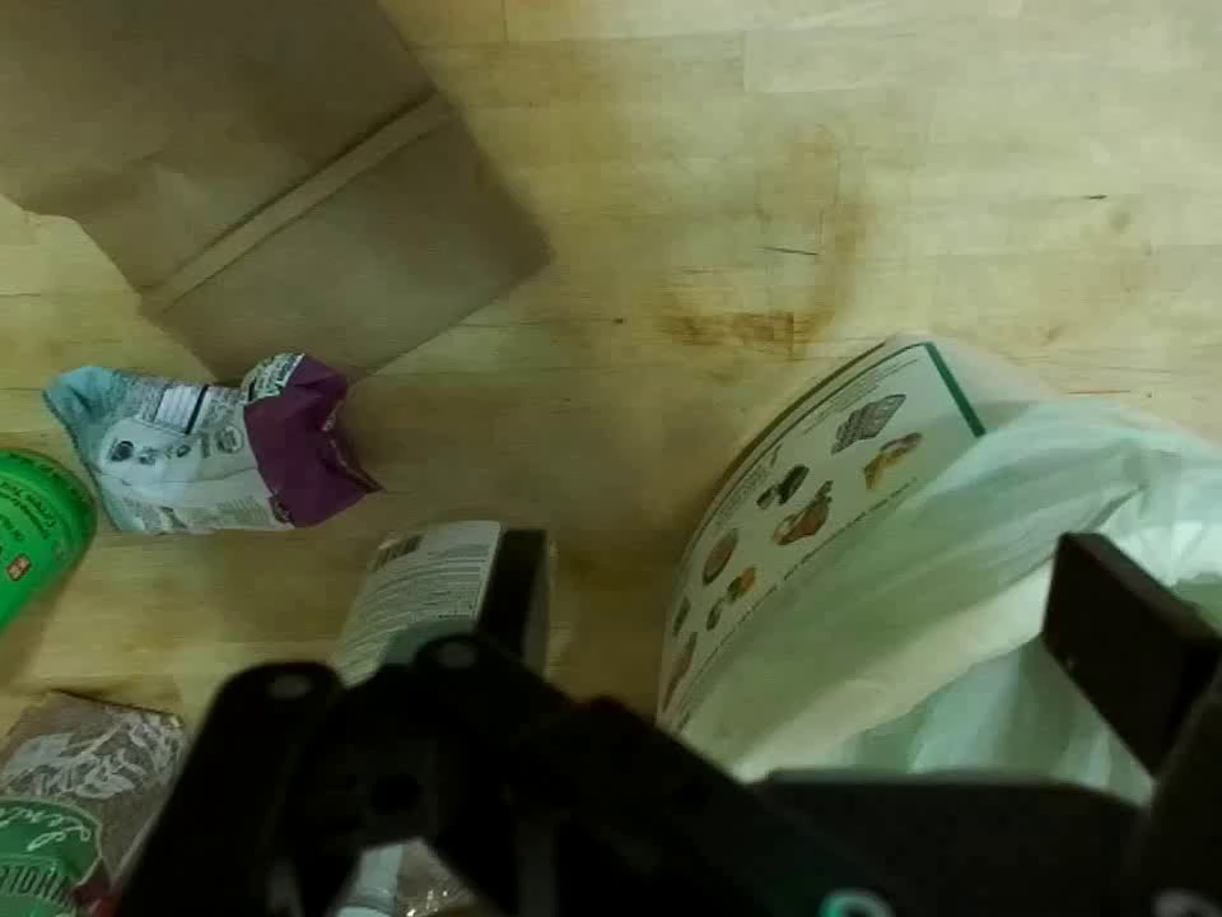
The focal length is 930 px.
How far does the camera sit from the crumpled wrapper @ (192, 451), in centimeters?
approx. 39.5 cm
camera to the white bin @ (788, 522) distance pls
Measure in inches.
approx. 14.3 in
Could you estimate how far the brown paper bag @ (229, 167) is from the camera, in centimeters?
approx. 38.3 cm
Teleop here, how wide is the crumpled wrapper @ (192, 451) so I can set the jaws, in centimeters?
approx. 6.6 cm
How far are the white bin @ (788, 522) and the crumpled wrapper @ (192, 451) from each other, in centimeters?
approx. 24.9 cm
